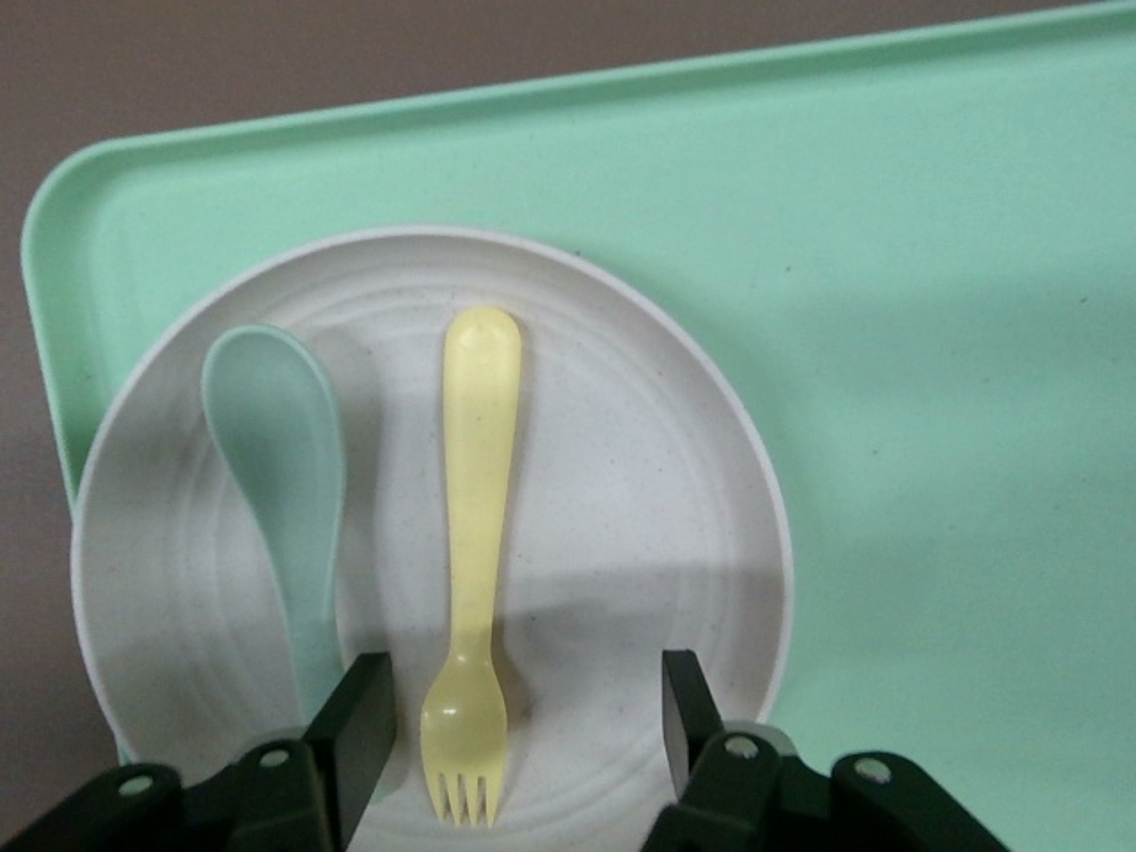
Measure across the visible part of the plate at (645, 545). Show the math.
Actual size ≈ 19.4 cm
Opposite edges: (75, 538), (788, 538)
Size in pixels = 788 − 75 = 713 px
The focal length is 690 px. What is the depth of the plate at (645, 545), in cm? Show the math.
Distance from the camera = focal length × actual size / size in pixels = 690 × 19.4 / 713 = 18.8 cm
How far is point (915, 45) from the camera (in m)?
0.19
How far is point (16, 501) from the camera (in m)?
0.22
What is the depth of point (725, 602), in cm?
20.5
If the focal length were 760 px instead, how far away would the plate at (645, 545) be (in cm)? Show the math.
Distance from the camera = focal length × actual size / size in pixels = 760 × 19.4 / 713 = 20.7 cm
